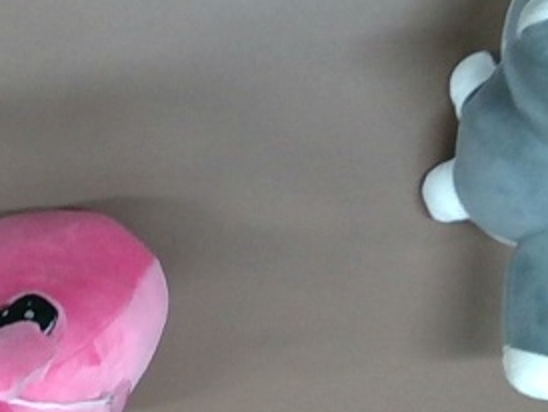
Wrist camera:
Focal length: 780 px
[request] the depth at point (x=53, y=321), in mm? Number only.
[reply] 356
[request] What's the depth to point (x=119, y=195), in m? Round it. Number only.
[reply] 0.51
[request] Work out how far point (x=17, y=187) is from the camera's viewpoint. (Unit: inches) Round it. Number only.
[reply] 20
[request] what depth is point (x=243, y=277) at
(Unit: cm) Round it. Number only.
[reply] 54
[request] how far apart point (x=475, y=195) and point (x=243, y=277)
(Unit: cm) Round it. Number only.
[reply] 16
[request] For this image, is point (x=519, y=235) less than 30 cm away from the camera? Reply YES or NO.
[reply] NO.
